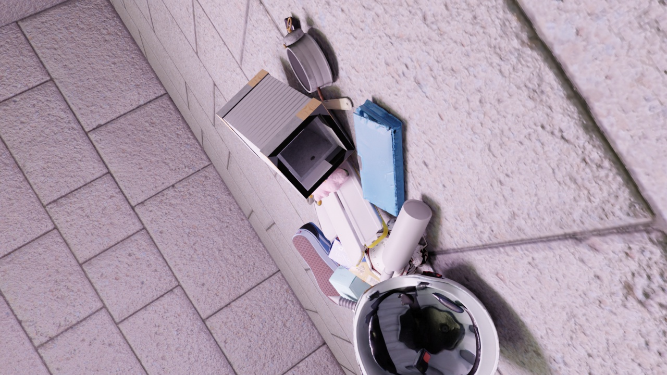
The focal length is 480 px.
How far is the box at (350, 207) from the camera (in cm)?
100.0
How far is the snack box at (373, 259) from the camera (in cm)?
106.1
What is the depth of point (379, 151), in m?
0.827
